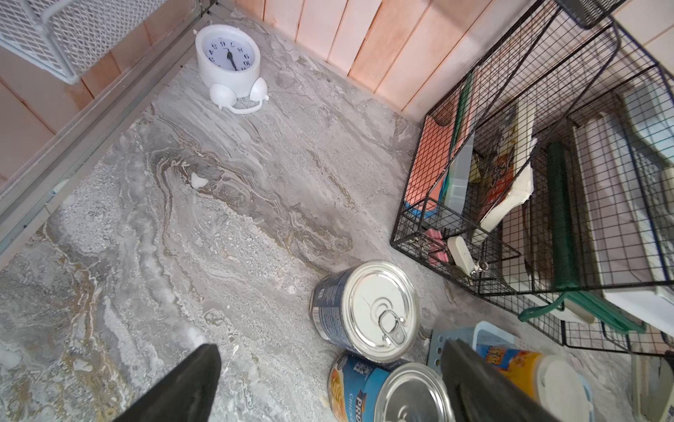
[request] vertical offset of the white alarm clock from the tool axis in the gripper frame? Reply in plain English.
[reply] That's 5.2 inches up, gripper frame.
[request] Say whether the arm needs to shift left or right to align with the white alarm clock. Reply in plain English.
[reply] Left, I think.
[request] camera to the white-lidded can at <363, 308> distance pls
Reply in plain English.
[reply] Looks like 8.7 inches.
[request] By how much should the gripper move forward to bring its tips level with the white alarm clock? Reply in plain English.
[reply] Something like 13.4 inches.
[request] teleop check: sideways distance from claw to the white-lidded can at <363, 308>? Reply in plain English.
[reply] 1.2 inches to the right, more or less.
